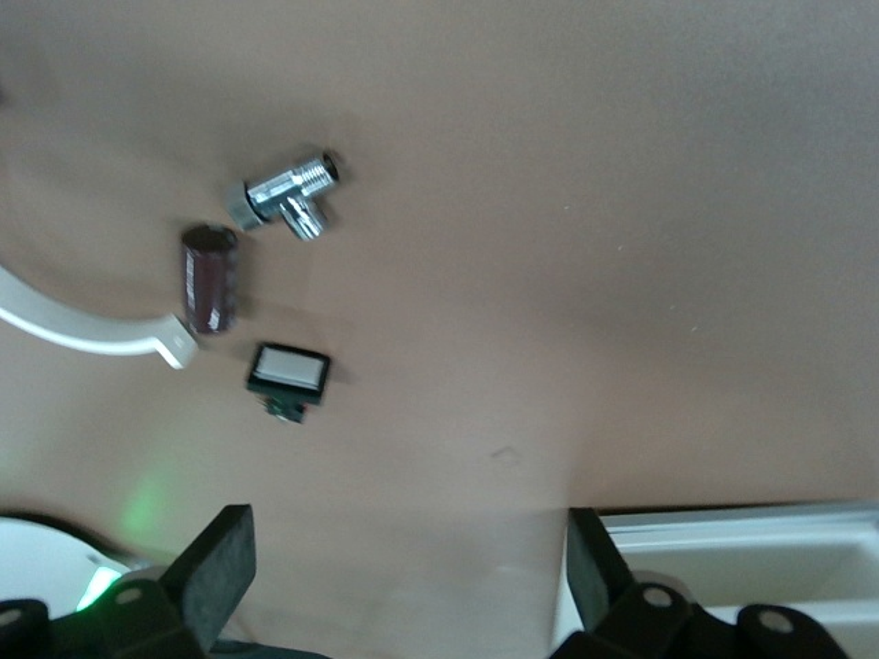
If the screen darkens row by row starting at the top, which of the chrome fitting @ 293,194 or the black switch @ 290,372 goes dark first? the chrome fitting
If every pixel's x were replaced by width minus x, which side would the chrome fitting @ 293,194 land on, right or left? right
